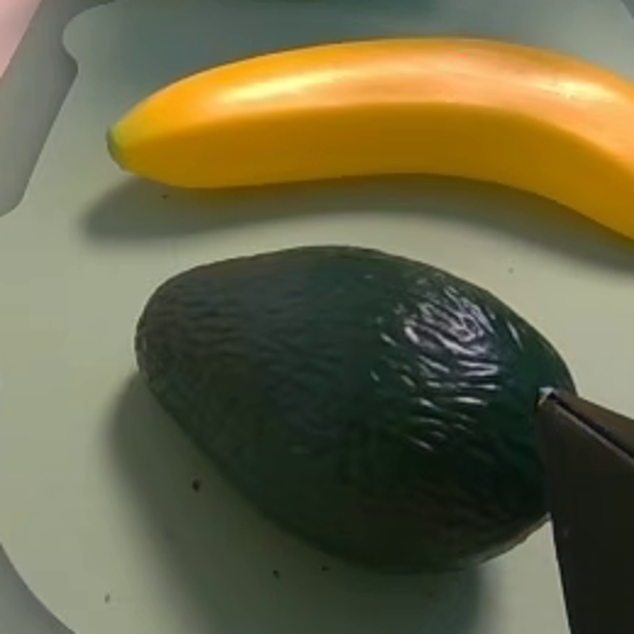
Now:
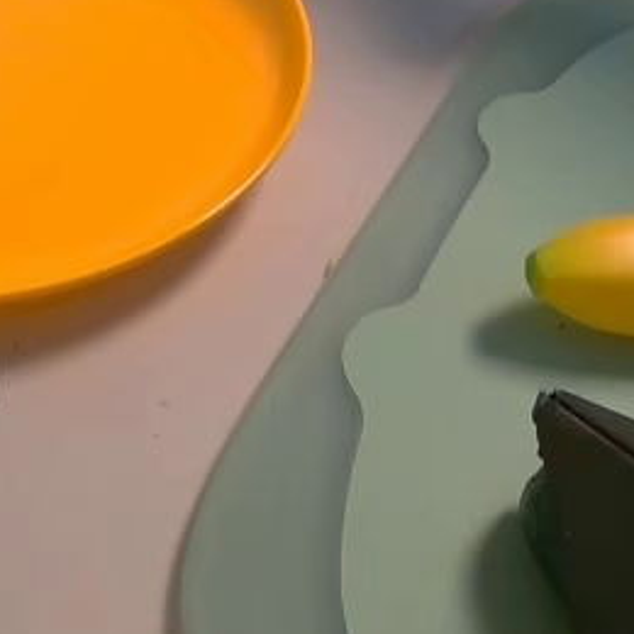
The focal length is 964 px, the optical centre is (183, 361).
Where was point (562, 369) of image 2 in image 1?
[170, 235]
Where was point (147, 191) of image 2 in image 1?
out of view
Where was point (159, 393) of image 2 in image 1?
out of view
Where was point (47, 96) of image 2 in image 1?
out of view
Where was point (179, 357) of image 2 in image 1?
out of view
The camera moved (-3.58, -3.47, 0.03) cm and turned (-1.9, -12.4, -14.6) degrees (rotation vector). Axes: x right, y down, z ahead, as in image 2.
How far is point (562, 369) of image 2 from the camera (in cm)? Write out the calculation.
In image 1: (170, 235)
Lens distortion: small
Corrected for the turn = (170, 235) rotated by (1.9, 12.4, 14.6) degrees = (417, 227)
Shift in x = 417 − 562 = -145 px
Pixels from centre = 417 − 183 = 234 px
Depth = (focal length × move right − pixels from centre × move ahead) ÷ shift = (964 × (-3.58) − 234 × 0.03) ÷ (-145) = (-3451.12 − 7.02) ÷ (-145) = -3458.14 ÷ (-145) = 23.8 cm
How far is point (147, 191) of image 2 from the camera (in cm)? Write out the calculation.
In image 1: out of view, so can't triangulate
Depth ≈ 27.0 cm
